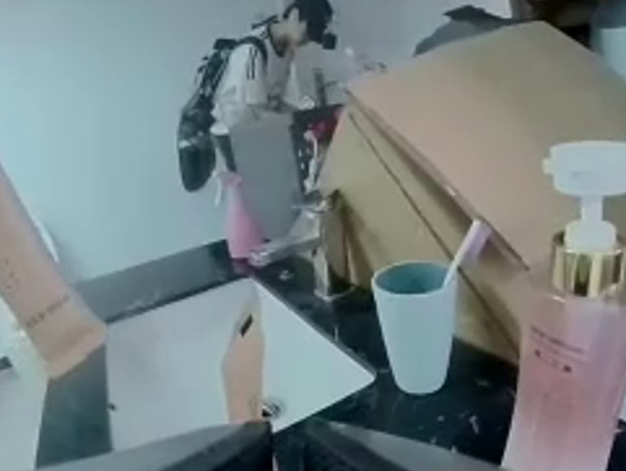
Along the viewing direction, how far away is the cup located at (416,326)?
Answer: 35.3cm
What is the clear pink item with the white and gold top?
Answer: a pump bottle
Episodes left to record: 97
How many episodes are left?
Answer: 97 episodes
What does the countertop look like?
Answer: dark, speckled and glossy
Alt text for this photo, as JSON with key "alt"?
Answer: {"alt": "A cluttered dark countertop with a sink, a cup, a pump bottle and cardboard, with a person wearing a backpack behind"}
